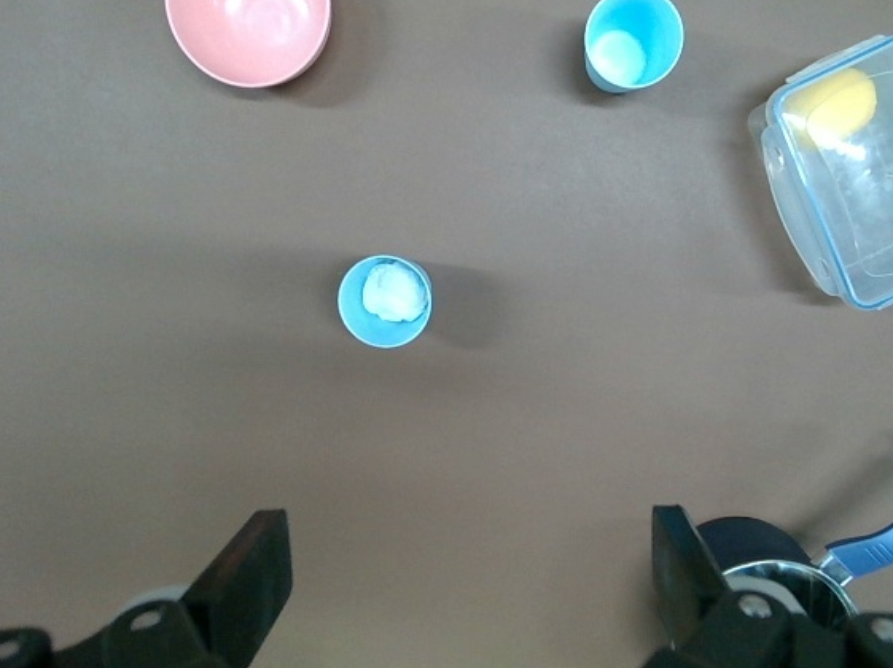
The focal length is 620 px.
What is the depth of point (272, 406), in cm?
60.0
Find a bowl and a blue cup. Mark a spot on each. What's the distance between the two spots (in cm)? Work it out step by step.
Bowl: at (249, 8), depth ≈ 53.6 cm
Blue cup: at (634, 37), depth ≈ 54.1 cm
Difference across the image ≈ 33.9 cm
Depth difference = 54.1 − 53.6 = 0.5 cm
Distance = √(difference across the image² + depth difference²) = √(33.9² + 0.5²) = 33.9 cm
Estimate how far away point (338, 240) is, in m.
0.578
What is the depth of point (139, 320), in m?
0.588
